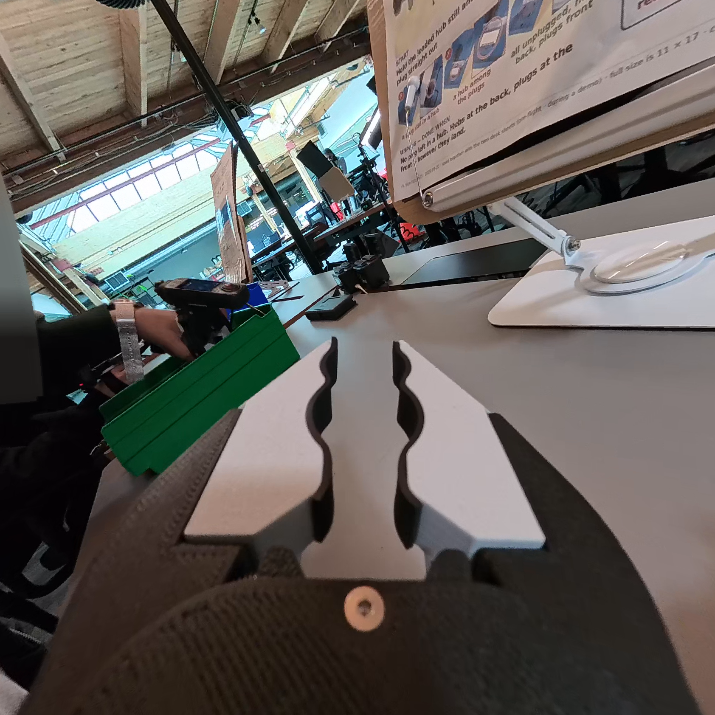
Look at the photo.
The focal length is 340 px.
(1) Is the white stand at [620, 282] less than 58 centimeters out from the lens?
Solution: Yes
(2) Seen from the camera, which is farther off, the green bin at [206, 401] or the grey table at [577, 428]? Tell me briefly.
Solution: The green bin.
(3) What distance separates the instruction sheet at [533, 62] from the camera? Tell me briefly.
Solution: Around 19.9 centimeters.
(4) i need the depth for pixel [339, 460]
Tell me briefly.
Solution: Maybe 29.8 centimeters.
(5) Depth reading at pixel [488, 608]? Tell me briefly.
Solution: Around 4.8 centimeters.
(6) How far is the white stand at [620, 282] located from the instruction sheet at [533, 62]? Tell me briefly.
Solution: It comes to 18.1 centimeters.
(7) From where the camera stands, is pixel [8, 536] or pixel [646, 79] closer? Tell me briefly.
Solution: Should be pixel [646, 79].
